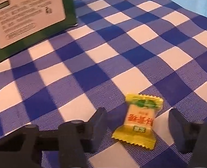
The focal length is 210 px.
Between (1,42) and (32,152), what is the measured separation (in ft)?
0.634

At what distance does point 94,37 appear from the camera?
9.96 inches

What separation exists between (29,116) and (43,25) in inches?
4.75

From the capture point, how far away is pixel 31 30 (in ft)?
0.799

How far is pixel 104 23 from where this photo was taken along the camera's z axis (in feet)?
0.893

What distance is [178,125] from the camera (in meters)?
0.104

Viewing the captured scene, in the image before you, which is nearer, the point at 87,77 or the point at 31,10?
the point at 87,77

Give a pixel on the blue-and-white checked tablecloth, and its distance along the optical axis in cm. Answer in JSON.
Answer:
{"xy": [172, 40], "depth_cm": 23.2}

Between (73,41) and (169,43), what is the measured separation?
4.51 inches

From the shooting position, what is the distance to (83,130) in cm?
10.5

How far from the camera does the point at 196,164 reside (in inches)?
2.50

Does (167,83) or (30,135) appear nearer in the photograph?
(30,135)

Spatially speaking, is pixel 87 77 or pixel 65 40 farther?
pixel 65 40

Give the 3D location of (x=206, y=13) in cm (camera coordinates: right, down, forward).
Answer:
(40.3, -27.6, 72.8)

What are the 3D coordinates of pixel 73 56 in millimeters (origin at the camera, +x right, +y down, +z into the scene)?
(-34, -30, 232)

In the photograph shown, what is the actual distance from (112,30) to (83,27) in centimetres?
4.1

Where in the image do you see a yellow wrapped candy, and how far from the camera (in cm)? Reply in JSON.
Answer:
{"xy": [137, 124], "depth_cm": 15.9}

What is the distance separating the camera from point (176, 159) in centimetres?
14.4

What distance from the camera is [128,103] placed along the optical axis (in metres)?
0.180
